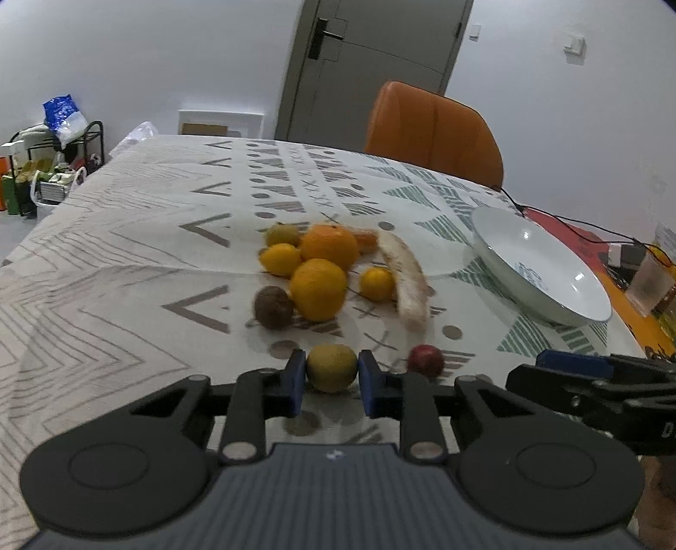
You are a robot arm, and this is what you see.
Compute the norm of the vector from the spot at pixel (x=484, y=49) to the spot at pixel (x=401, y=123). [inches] 42.1 in.
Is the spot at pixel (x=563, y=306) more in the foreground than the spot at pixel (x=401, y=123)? Yes.
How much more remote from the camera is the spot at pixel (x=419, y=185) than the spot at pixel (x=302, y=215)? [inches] 6.6 in.
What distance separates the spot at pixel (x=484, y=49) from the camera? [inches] 46.6 in.
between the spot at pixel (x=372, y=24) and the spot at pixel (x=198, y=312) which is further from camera The spot at pixel (x=372, y=24).
